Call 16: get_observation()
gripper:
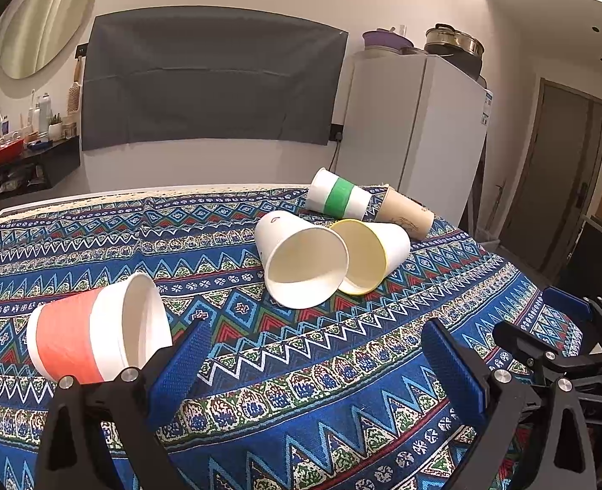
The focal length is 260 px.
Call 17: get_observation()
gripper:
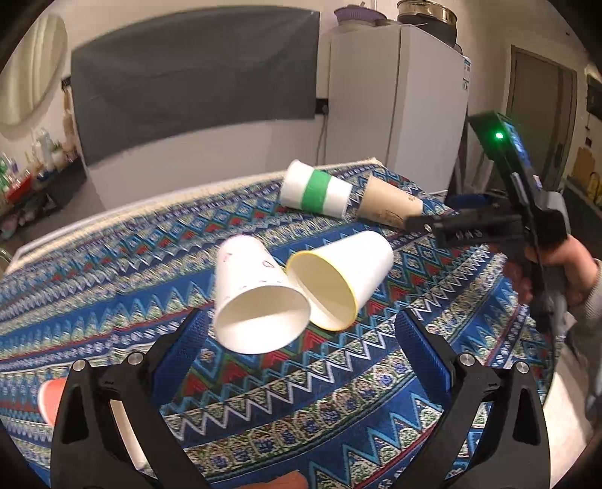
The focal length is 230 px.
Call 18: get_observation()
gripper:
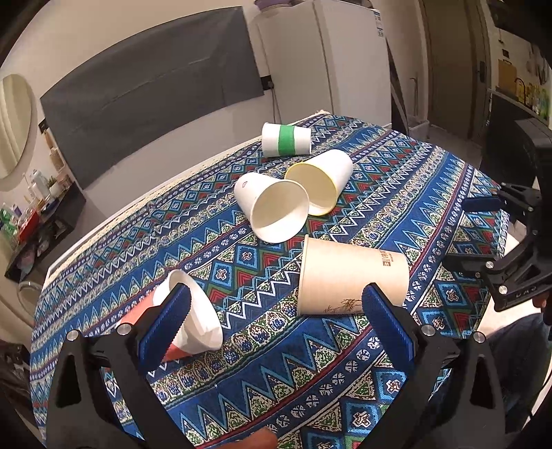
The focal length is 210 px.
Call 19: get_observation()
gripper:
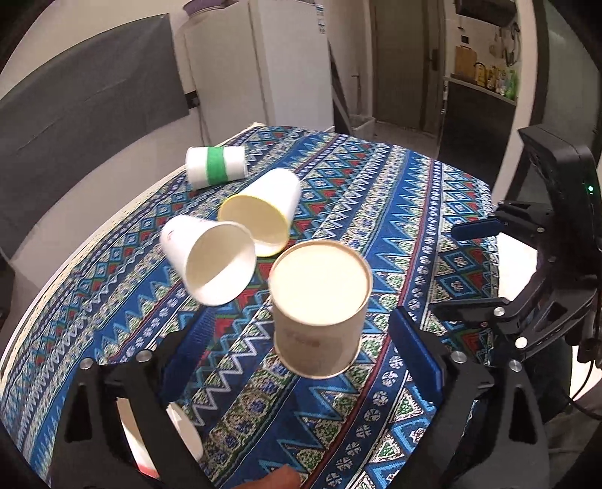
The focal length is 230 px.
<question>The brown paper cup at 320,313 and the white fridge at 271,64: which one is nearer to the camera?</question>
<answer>It's the brown paper cup.</answer>
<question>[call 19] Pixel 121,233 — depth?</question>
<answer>About 11.8 in.</answer>
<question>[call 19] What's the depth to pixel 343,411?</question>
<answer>I'd say 5.2 in.</answer>
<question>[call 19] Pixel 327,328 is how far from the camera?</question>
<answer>3.9 in.</answer>
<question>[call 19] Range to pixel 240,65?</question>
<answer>Approximately 27.2 in.</answer>
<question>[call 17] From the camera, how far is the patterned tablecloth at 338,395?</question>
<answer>Maybe 5.9 in.</answer>
